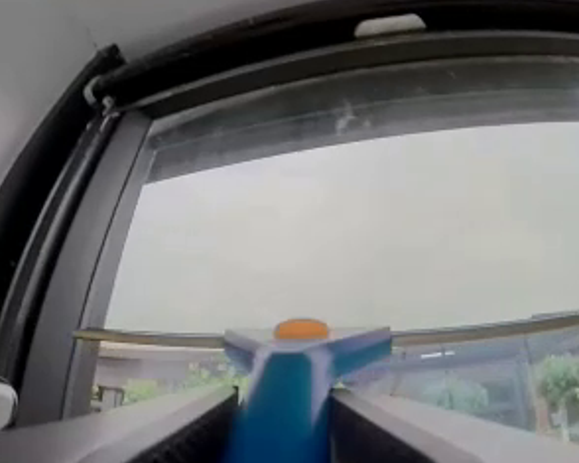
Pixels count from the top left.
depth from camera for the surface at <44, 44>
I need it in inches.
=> 12.5 inches
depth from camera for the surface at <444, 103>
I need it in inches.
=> 13.1 inches
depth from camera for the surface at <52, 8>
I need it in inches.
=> 12.7 inches
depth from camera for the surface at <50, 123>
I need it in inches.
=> 12.1 inches
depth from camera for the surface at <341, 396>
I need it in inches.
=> 3.2 inches
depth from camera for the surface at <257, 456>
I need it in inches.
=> 2.7 inches
